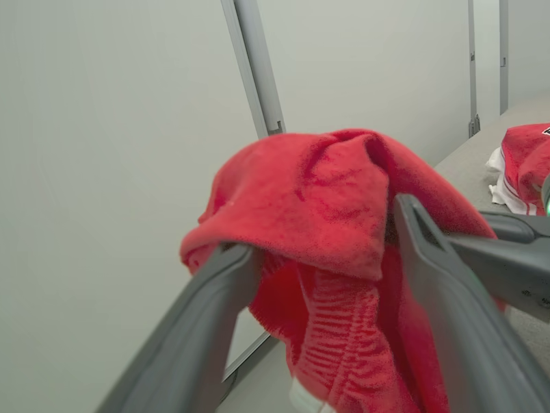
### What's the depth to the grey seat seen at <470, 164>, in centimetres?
about 60.7 cm

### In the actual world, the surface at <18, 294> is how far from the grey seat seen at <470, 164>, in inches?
about 29.5 in

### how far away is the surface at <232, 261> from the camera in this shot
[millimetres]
about 88 mm

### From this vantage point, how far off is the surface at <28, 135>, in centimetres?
about 46.8 cm

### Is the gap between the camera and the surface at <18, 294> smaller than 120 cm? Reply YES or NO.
YES

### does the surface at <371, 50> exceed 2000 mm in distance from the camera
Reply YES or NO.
NO

